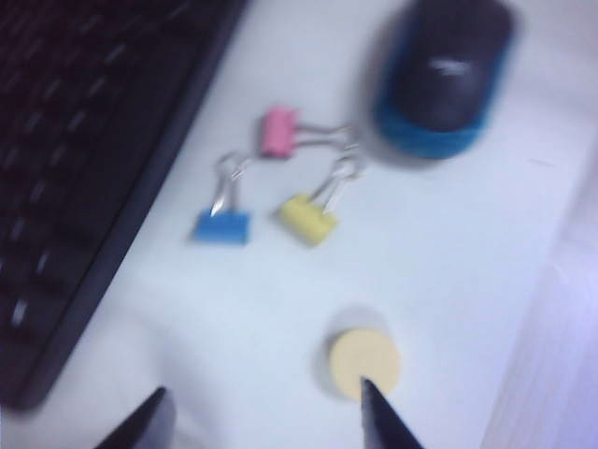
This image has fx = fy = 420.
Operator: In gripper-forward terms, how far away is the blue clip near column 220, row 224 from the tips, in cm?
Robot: approx. 12.4 cm
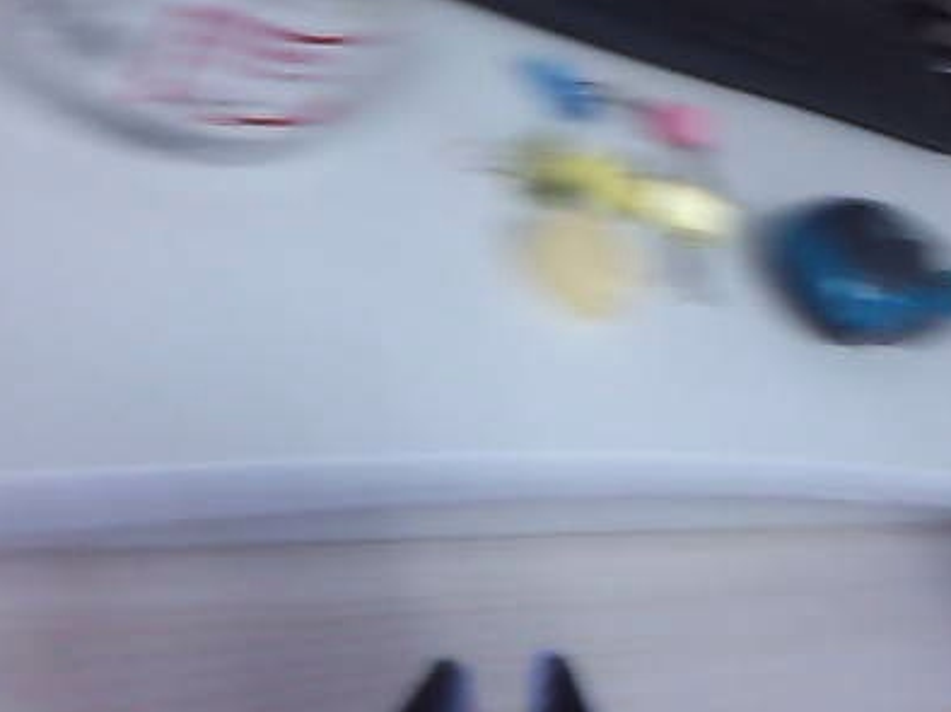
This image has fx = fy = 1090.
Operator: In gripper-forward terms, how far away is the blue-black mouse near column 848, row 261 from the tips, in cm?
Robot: approx. 25.7 cm
